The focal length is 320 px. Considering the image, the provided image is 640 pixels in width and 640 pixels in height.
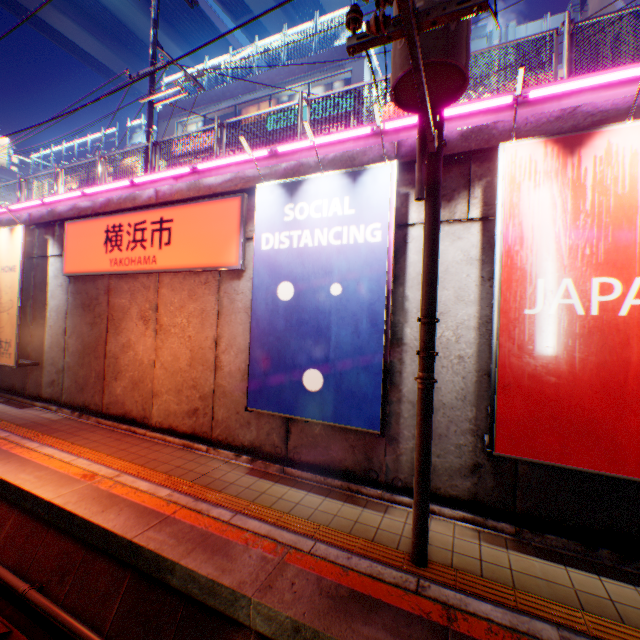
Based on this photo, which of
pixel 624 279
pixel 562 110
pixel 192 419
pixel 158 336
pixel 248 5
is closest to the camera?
pixel 624 279

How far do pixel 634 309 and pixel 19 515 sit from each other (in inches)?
389

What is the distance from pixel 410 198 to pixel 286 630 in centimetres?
618

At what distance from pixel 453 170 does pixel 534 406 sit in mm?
3873

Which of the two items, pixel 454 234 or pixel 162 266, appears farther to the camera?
pixel 162 266

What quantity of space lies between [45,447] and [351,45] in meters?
9.37

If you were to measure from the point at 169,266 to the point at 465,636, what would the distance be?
27.3ft

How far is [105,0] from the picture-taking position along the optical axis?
2783cm

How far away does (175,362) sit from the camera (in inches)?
313

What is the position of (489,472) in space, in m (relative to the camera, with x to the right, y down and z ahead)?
(2.68, 2.41, 5.06)

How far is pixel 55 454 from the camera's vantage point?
22.4 feet

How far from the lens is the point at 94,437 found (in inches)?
310

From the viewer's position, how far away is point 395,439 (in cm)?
567

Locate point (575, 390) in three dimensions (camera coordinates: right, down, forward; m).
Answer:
(3.27, 0.90, 4.09)

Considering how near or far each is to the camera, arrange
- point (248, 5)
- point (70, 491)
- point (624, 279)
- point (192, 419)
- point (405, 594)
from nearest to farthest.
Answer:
point (405, 594), point (624, 279), point (70, 491), point (192, 419), point (248, 5)

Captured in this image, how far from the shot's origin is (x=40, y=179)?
119 ft

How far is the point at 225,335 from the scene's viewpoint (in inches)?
288

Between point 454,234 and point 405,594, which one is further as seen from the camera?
point 454,234

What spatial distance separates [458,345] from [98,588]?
20.9ft

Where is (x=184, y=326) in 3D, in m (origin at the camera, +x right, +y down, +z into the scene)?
(-3.33, 0.16, 7.87)

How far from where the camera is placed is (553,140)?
14.0 feet

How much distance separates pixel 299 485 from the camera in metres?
5.98
